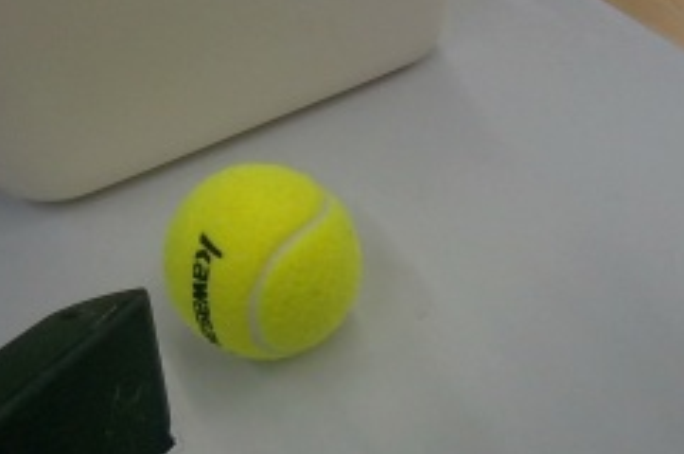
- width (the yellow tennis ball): 6.2 cm.
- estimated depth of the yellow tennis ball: 18.8 cm.
